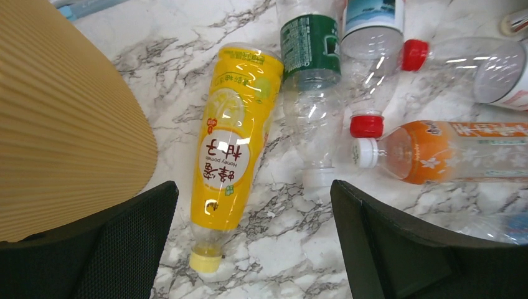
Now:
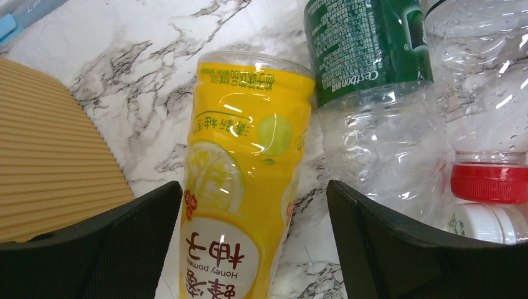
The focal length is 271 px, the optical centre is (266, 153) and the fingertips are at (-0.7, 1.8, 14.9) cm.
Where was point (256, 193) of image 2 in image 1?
[251, 118]
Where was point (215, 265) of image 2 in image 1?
[224, 158]
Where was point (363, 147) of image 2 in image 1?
[306, 113]
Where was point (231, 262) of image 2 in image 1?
[234, 156]
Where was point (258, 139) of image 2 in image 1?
[254, 88]
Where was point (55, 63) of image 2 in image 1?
[101, 44]
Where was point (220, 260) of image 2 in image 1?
[227, 154]
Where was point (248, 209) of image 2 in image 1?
[246, 126]
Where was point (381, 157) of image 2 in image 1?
[316, 119]
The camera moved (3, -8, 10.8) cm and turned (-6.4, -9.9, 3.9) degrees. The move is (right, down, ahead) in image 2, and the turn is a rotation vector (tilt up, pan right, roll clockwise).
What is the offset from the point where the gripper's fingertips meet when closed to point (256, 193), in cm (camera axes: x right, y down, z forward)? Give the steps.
Match in image 1: (251, 118)
Lens distortion: small
Corrected for the turn = (251, 118) rotated by (6.4, 9.9, -3.9) degrees = (295, 86)
Shift in y = 86 − 193 = -107 px
Pixels from centre = 86 − 153 = -67 px
Depth = (focal length × move down − pixels from centre × move ahead) / shift = (271 × (-8) − (-67) × 10.8) / (-107) = (-2168 − (-723.6)) / (-107) = -1444.4 / (-107) = 13.5 cm
Right of the camera = (x − centre x) × depth / focal length = (256 − 266) × 13.5 / 271 = -0.5 cm
Down from the camera = (y − centre y) × depth / focal length = (193 − 153) × 13.5 / 271 = 2.0 cm
Offset = (right, down, depth) − fingertips = (-0.5, 2.0, 13.5) − (-0.7, 1.8, 14.9) = (0.2, 0.2, -1.4) cm
If I closed now, would that point be between the fingertips? yes
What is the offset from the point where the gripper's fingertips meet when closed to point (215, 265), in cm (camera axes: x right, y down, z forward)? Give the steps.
Match in image 1: (224, 158)
Lens distortion: small
Corrected for the turn = (224, 158) rotated by (6.4, 9.9, -3.9) degrees = (271, 129)
Shift in y = 129 − 265 = -136 px
Pixels from centre = 129 − 153 = -24 px
Depth = (focal length × move down − pixels from centre × move ahead) / shift = (271 × (-8) − (-24) × 10.8) / (-136) = (-2168 − (-259.2)) / (-136) = -1908.8 / (-136) = 14.0 cm
Right of the camera = (x − centre x) × depth / focal length = (215 − 266) × 14.0 / 271 = -2.6 cm
Down from the camera = (y − centre y) × depth / focal length = (265 − 153) × 14.0 / 271 = 5.8 cm
Offset = (right, down, depth) − fingertips = (-2.6, 5.8, 14.0) − (-0.7, 1.8, 14.9) = (-1.9, 4.0, -0.9) cm
If I closed now, would that point be between the fingertips? no
